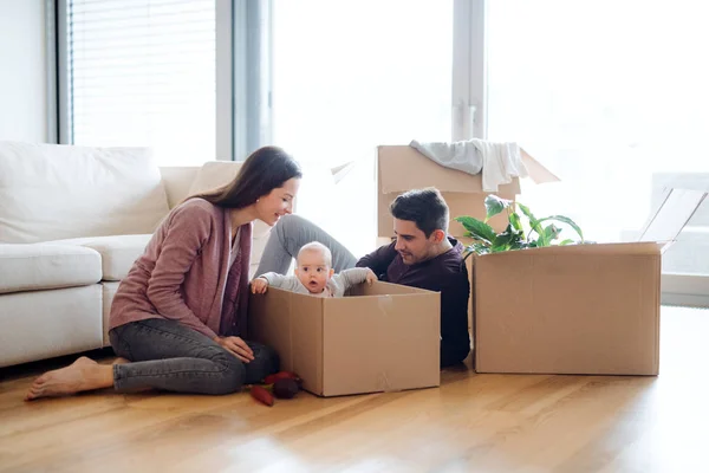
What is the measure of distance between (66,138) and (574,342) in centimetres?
394

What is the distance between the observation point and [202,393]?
87.9 inches

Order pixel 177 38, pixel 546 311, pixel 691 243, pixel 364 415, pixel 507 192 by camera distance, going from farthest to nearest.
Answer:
pixel 177 38 → pixel 691 243 → pixel 507 192 → pixel 546 311 → pixel 364 415

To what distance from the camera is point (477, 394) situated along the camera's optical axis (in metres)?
2.25

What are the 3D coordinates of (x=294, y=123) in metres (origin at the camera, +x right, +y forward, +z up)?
(-0.34, 4.62, 0.65)

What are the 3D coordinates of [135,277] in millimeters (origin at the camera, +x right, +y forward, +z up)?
(-654, 2393, -122)

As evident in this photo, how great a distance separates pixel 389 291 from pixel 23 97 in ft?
11.6

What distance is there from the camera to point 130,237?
3072 mm

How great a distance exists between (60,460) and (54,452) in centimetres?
6

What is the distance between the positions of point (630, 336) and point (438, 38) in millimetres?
2333

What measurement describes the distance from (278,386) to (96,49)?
12.3 feet

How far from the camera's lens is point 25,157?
3289mm

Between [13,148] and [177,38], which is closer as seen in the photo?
[13,148]

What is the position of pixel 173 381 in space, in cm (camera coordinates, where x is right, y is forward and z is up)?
(-50, 220, -40)

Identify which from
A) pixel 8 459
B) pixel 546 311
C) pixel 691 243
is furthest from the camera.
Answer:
pixel 691 243

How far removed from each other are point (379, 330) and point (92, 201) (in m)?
1.73

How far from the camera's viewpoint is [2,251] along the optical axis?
2.43m

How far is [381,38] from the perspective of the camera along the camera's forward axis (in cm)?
441

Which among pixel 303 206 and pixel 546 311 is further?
pixel 303 206

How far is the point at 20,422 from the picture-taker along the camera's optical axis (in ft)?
6.39

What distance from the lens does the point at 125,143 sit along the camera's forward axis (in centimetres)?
517

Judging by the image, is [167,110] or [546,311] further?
[167,110]

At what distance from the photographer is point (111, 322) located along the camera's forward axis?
2.38 m
